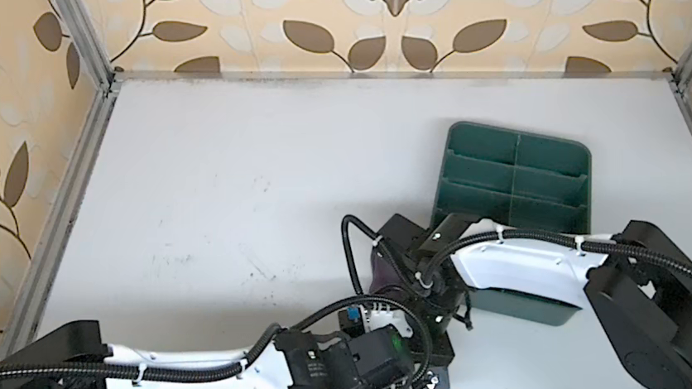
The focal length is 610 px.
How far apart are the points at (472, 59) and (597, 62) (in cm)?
25.7
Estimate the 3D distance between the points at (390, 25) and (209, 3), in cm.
34.1
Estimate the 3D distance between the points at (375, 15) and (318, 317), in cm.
63.0
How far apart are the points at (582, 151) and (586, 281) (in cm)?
53.6
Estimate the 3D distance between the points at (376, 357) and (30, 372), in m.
0.317
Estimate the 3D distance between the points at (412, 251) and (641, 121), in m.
0.651
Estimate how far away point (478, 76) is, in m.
1.231
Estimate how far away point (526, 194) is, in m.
0.977
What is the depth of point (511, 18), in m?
1.160
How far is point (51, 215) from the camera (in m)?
1.082
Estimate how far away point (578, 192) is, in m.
1.000
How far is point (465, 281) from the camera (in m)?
0.669
